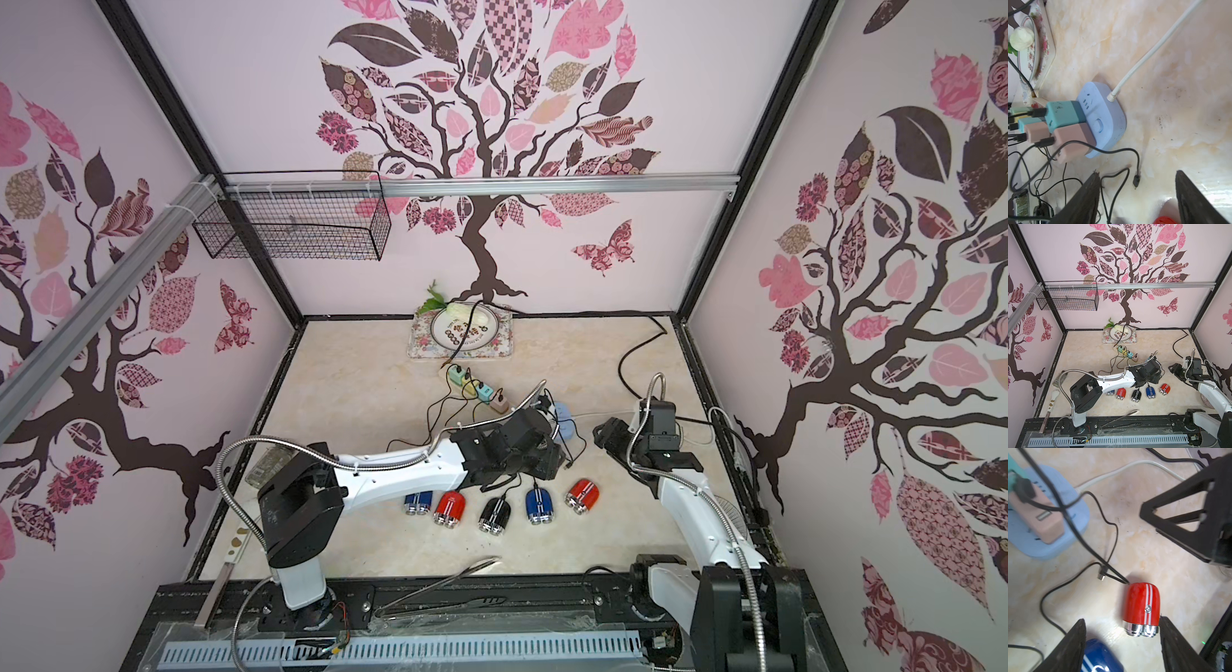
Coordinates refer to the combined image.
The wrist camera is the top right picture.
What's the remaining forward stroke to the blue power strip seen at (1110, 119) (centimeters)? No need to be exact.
8 cm in the pointing direction.
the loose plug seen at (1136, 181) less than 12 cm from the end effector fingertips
yep
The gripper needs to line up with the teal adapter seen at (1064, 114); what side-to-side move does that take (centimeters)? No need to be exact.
Estimate: 11 cm left.
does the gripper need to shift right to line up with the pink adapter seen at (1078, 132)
nope
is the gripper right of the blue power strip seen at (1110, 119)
yep
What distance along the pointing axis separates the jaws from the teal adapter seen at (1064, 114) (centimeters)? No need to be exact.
Something like 9 cm.
